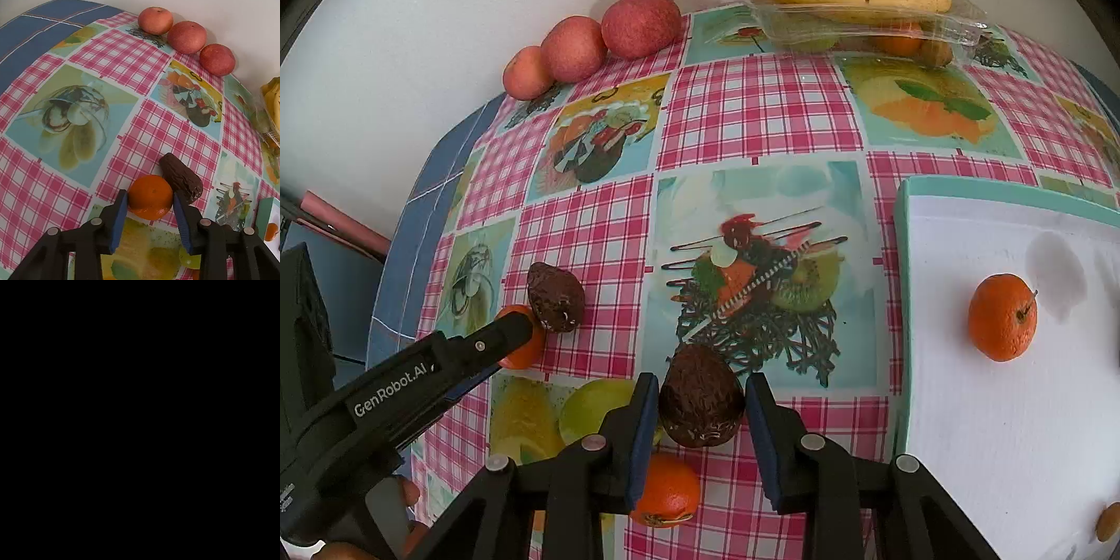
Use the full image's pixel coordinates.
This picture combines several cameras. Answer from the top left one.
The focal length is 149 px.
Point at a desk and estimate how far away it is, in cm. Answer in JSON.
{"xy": [32, 197], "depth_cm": 9.9}
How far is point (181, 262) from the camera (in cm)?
11.5
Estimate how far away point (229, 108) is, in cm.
23.9
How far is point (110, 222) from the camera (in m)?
0.077
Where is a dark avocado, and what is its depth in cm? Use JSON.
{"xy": [180, 179], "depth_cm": 13.2}
